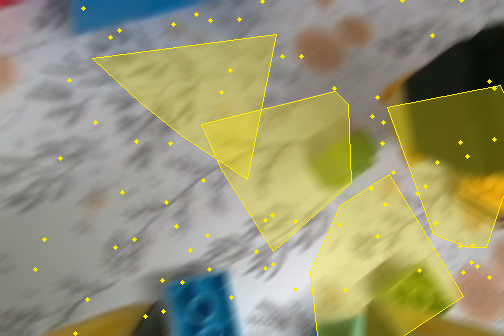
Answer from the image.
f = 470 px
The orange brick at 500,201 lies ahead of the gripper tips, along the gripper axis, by 205 mm.
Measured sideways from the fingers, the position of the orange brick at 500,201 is 164 mm right.
